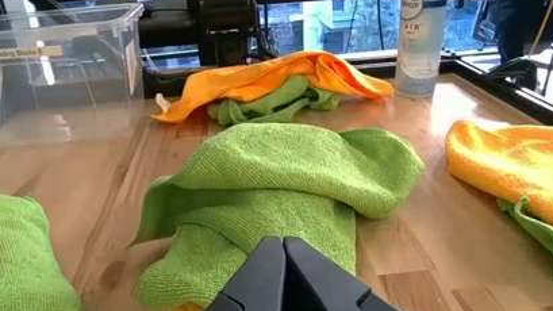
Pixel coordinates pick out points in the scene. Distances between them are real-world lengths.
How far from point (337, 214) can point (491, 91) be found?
17.83 inches

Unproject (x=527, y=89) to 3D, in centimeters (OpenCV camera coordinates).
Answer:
(33.8, -8.8, 62.1)

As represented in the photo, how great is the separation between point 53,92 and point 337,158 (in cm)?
38.7

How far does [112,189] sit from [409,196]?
297 mm

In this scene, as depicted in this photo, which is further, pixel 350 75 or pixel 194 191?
pixel 350 75

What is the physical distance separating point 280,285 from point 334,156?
11.24 inches

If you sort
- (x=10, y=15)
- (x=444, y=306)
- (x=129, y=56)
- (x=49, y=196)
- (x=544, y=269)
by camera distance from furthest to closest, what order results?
(x=10, y=15) → (x=129, y=56) → (x=49, y=196) → (x=544, y=269) → (x=444, y=306)

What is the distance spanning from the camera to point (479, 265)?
0.325m

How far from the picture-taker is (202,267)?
26.0 cm

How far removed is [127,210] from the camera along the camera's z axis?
412 mm

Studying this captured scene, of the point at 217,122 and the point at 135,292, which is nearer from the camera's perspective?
the point at 135,292

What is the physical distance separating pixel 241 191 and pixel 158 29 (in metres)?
0.866

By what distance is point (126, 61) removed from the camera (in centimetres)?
54.5

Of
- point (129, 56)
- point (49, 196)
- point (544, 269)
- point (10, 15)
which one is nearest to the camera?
point (544, 269)

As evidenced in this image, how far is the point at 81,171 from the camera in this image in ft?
1.616

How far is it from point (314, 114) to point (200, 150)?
34.4 centimetres

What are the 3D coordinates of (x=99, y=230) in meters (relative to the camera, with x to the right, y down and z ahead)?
(-0.161, 0.068, 0.383)

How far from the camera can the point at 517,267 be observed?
323mm

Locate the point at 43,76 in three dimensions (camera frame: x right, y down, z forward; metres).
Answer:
(-0.288, -0.098, 0.525)

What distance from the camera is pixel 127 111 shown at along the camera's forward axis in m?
0.574

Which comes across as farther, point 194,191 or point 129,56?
point 129,56

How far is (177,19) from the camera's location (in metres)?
1.073

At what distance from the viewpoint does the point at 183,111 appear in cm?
58.9
